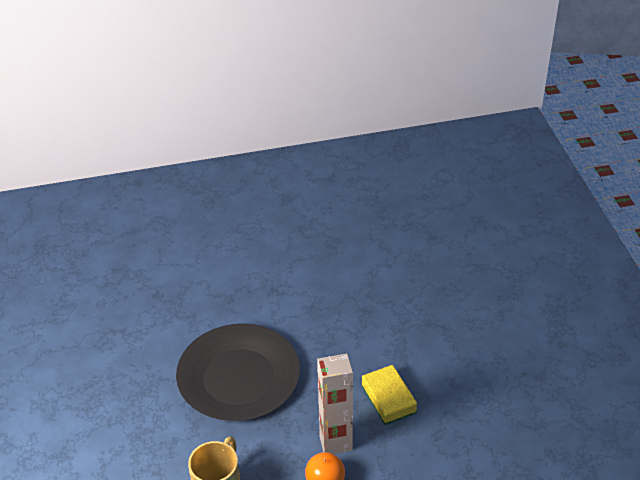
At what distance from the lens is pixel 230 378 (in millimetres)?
1887

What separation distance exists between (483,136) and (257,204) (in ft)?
1.797

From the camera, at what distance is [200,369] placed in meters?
1.899

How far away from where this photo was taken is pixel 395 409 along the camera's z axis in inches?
70.83

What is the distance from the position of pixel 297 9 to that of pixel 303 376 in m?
0.750

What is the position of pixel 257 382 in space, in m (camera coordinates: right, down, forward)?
(-0.112, 0.255, 1.879)

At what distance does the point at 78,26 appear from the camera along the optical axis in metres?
2.041

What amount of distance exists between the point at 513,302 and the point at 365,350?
0.309m

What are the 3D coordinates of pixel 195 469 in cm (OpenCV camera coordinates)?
(-19.9, 36.7, 168.1)

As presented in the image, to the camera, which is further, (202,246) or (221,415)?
(202,246)

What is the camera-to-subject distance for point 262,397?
6.082 feet

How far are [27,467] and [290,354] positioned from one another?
0.492 metres

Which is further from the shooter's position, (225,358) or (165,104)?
(165,104)

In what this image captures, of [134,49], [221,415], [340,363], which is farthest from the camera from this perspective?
[134,49]

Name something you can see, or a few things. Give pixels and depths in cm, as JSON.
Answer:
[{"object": "sponge", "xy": [389, 394], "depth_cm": 182.2}, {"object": "plate", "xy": [238, 372], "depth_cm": 189.6}]

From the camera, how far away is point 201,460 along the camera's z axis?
168.6 cm

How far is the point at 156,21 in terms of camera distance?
2.072 metres

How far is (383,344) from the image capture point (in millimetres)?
1943
